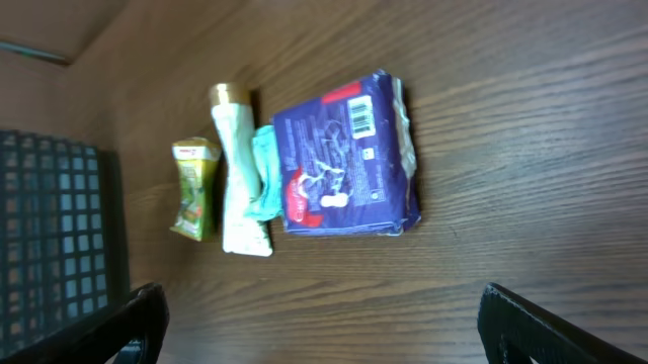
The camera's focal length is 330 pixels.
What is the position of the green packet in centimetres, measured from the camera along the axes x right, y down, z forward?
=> (-16.1, -3.7, 42.5)
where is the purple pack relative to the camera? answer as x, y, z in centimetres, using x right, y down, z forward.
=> (2.2, -1.9, 27.5)
